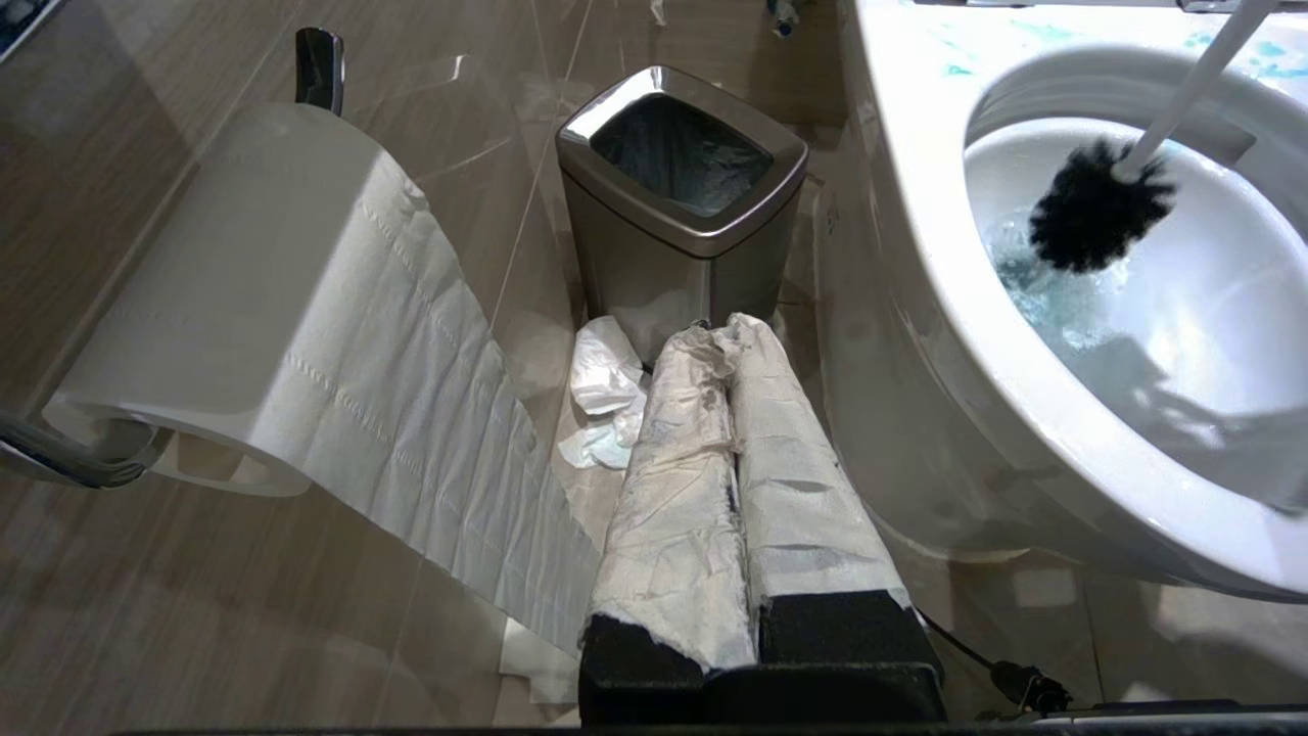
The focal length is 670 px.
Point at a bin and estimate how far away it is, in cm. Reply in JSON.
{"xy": [680, 220], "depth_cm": 60.3}
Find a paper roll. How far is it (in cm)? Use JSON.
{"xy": [234, 295], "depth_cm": 16.4}
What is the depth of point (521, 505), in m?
0.340
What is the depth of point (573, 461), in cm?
79.1
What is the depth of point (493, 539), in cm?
30.4
